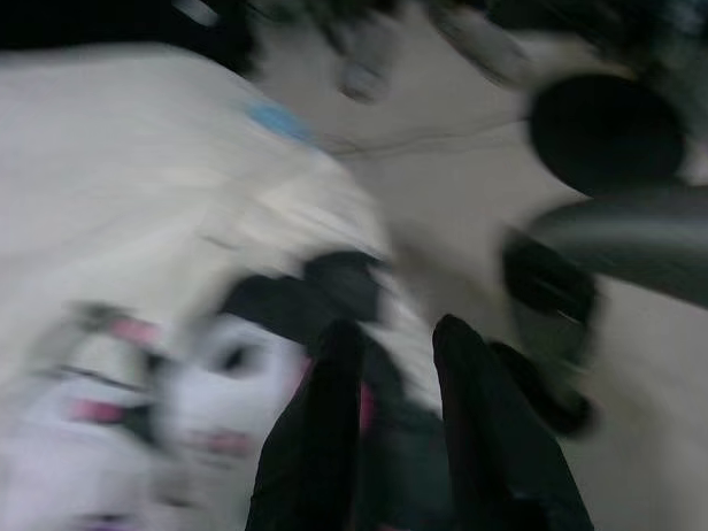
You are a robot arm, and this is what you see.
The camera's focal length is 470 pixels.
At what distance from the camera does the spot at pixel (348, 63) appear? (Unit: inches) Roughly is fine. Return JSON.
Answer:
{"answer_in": 39}
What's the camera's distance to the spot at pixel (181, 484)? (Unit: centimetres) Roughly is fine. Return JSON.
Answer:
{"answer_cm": 20}
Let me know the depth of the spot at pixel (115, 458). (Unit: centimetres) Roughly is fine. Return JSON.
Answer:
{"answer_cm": 20}
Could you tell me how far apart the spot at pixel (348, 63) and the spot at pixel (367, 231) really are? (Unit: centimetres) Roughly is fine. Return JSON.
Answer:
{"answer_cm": 76}
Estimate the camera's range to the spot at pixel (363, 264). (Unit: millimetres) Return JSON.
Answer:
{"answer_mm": 299}
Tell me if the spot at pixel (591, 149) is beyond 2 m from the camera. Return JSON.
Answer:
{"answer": false}
